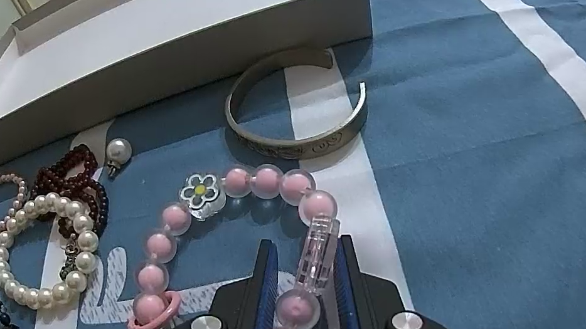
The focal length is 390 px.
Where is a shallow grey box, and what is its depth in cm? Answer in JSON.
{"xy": [157, 61], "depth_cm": 18.7}
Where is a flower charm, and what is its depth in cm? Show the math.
Location: (202, 193)
Endpoints: (187, 207), (221, 179)
Apparent span = √((221 − 187)² + (207 − 179)²) = 44 px
Actual span ≈ 1.7 cm
Depth = focal length × actual span / apparent span = 390 × 1.7 / 44 = 15.1 cm
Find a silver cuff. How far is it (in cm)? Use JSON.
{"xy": [301, 117], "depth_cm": 17.6}
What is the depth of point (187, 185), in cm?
15.3
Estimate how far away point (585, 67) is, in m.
0.162
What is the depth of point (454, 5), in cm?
21.3
